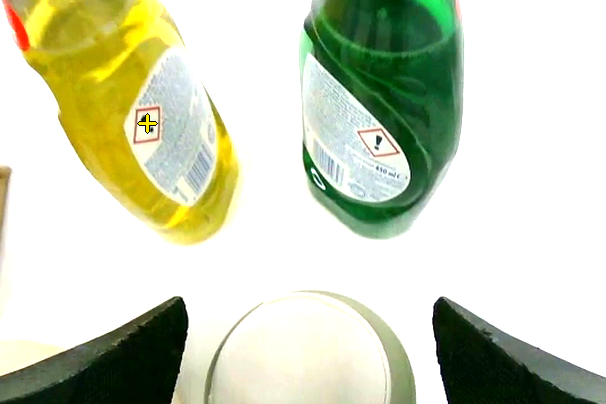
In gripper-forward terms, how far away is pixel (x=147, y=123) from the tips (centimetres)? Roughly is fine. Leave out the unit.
9
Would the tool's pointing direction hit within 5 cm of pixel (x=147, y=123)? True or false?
False
